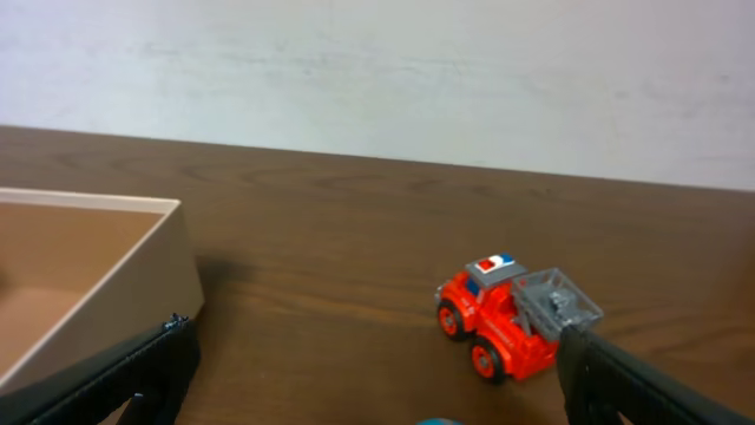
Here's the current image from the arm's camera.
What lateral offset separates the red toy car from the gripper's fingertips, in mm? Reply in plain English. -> Roughly 92 mm right.
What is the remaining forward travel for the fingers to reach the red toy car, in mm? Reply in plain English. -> Around 142 mm forward.
